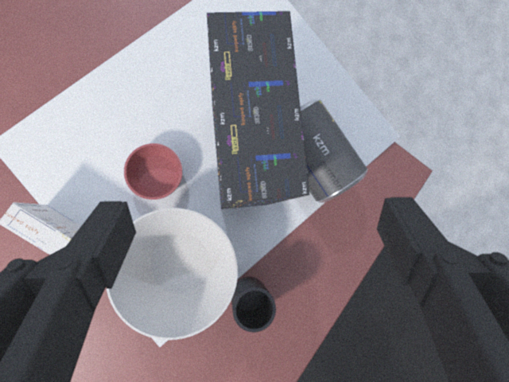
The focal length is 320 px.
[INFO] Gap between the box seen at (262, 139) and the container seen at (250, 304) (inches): 4 inches
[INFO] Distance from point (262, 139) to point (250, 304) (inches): 10 inches
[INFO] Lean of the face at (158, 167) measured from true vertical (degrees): 90°
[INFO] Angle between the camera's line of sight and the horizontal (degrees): 82°
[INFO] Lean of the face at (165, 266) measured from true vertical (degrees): 90°
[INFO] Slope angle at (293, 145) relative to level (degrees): 0°
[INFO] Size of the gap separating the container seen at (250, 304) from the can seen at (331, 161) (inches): 5 inches
